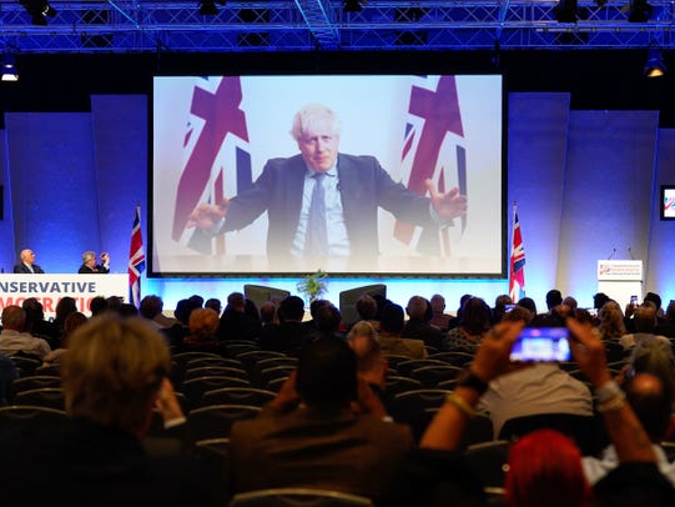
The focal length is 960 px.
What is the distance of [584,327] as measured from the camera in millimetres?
2385

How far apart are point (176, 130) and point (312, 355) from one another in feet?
44.5

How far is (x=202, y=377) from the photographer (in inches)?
215

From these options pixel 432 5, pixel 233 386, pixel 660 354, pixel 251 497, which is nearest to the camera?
pixel 251 497

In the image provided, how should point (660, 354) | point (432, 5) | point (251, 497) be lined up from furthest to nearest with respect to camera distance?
1. point (432, 5)
2. point (660, 354)
3. point (251, 497)

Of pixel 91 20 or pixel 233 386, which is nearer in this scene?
pixel 233 386

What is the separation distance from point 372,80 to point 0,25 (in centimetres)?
601

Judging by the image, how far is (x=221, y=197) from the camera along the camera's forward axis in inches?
630

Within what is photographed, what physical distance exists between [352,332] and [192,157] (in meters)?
11.4

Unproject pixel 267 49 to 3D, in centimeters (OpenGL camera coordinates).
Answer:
(-120, 350, -1643)

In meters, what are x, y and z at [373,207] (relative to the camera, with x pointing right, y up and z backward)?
(0.60, 0.76, -15.90)

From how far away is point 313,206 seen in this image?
52.3 feet

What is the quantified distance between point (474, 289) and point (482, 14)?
4.55 m

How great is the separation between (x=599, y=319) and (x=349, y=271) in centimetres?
678

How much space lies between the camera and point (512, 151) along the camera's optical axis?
16.7m

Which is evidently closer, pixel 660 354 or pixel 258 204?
pixel 660 354

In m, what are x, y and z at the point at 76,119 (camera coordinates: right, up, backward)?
(-4.67, 2.40, -17.14)

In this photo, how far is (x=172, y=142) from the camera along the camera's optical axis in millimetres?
16090

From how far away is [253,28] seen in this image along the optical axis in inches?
597

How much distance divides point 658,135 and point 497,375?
622 inches

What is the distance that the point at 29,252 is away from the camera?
1397 cm

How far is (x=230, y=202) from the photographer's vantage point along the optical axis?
52.6 feet

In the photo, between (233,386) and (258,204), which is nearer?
(233,386)
